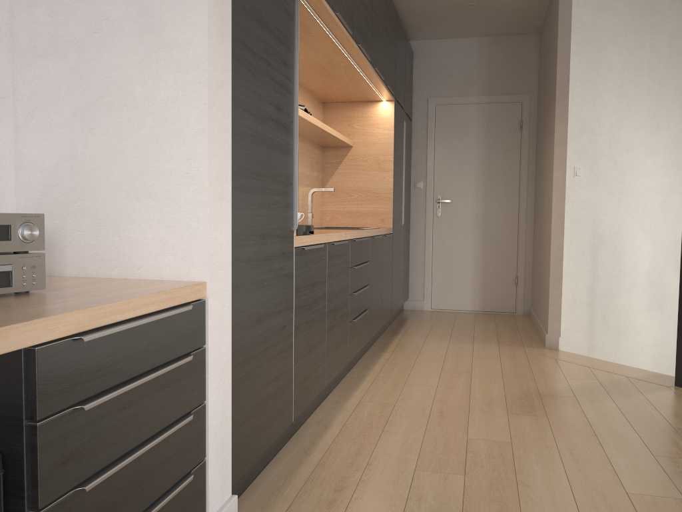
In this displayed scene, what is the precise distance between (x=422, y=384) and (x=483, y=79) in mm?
3585

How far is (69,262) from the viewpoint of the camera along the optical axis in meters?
1.67

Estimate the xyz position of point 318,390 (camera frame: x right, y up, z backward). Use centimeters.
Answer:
(-10, -61, -269)

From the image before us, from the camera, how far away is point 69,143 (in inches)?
64.7

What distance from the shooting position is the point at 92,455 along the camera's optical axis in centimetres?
112

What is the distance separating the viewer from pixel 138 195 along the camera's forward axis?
5.26 feet

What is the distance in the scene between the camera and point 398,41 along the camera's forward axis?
192 inches

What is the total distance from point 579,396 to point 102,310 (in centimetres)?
269

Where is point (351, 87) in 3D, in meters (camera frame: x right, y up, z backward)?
(0.07, 1.23, -4.29)

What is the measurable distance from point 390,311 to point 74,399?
3.87 m

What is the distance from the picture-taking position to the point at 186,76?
1.55 meters

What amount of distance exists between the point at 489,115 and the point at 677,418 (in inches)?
145

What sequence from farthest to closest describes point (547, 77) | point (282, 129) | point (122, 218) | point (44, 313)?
point (547, 77) → point (282, 129) → point (122, 218) → point (44, 313)

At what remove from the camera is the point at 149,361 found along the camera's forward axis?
51.5 inches

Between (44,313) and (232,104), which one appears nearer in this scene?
(44,313)

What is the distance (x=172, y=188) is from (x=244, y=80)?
43cm

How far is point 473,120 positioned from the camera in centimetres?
581

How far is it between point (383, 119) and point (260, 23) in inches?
117

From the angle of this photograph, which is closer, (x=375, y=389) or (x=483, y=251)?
(x=375, y=389)

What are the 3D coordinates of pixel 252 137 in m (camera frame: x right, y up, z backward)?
(-0.28, 0.37, -1.85)

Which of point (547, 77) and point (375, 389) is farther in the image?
point (547, 77)

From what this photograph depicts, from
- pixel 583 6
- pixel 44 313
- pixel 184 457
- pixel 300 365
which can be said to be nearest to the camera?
pixel 44 313

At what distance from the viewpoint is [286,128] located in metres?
2.17
